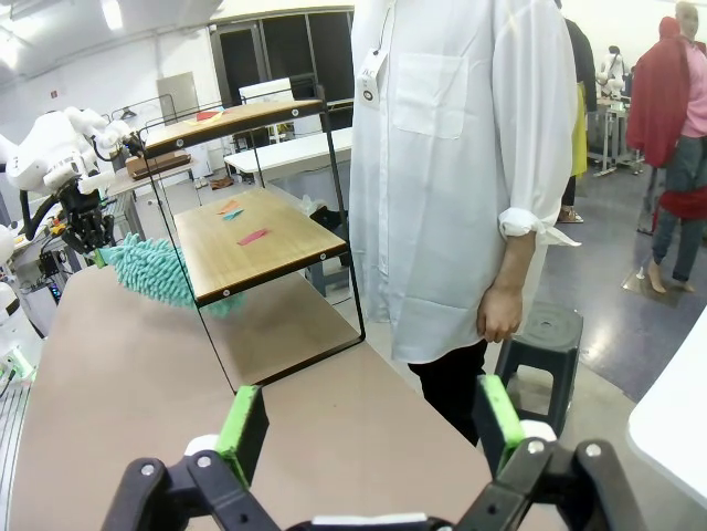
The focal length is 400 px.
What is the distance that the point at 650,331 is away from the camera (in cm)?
150.8

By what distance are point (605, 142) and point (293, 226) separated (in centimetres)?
422.2

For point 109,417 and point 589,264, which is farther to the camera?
point 589,264

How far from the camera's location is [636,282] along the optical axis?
72.66 inches

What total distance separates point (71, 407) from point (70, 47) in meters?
5.622

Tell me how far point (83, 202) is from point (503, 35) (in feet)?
2.567

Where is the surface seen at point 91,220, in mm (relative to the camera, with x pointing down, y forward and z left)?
(-109, 667, 524)

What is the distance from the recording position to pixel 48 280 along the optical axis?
2102 millimetres

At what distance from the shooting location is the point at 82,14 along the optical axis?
3046 mm

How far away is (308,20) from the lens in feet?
20.125

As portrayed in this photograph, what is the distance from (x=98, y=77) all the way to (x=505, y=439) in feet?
21.306

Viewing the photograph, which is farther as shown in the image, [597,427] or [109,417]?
[597,427]

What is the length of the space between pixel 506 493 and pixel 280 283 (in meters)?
0.729

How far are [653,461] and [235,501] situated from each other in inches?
17.94

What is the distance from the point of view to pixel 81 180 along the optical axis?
614 millimetres

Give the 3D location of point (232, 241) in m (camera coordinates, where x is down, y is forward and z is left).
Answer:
(-0.051, 0.574, 0.181)

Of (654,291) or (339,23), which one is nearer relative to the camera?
(654,291)

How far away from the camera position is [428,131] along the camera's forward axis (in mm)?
589

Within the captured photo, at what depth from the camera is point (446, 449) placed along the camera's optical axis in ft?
1.304

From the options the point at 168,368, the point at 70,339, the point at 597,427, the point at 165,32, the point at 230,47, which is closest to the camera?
the point at 168,368

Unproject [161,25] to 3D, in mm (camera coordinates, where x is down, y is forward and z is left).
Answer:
(-3655, 4525, 2810)

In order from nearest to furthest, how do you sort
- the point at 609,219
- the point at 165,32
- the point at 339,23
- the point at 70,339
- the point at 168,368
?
the point at 168,368 < the point at 70,339 < the point at 609,219 < the point at 165,32 < the point at 339,23

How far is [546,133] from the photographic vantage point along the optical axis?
1.625 feet
